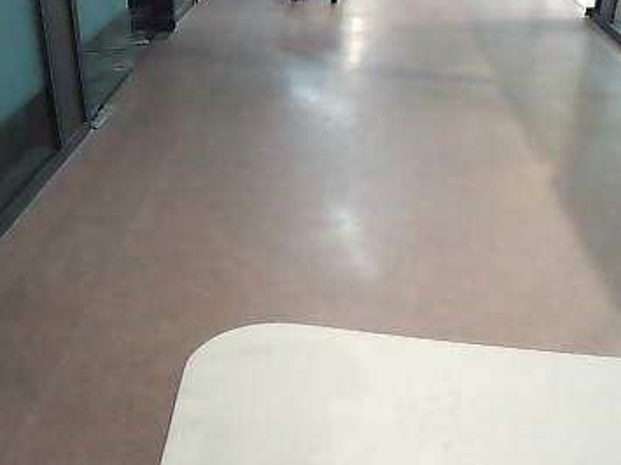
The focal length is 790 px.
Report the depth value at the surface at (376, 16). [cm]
Approximately 443.3 cm.
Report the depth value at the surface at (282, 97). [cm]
Approximately 316.6 cm.
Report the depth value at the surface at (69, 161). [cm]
Approximately 252.3 cm.
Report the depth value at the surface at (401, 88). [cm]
Approximately 330.5 cm.
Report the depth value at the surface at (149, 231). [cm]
Approximately 212.3 cm.
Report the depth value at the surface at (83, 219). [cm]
Approximately 217.5 cm.
